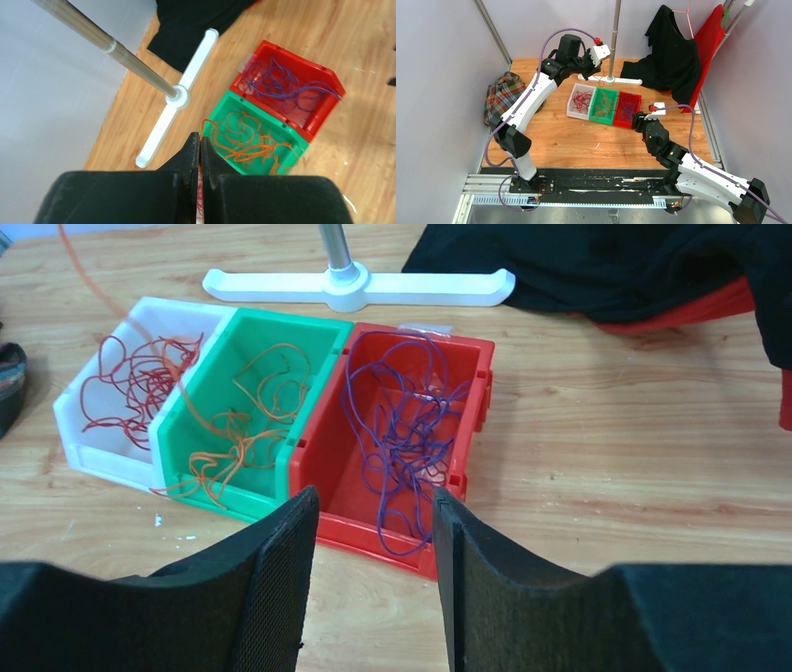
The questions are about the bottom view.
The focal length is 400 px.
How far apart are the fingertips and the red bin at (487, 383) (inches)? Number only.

7.1

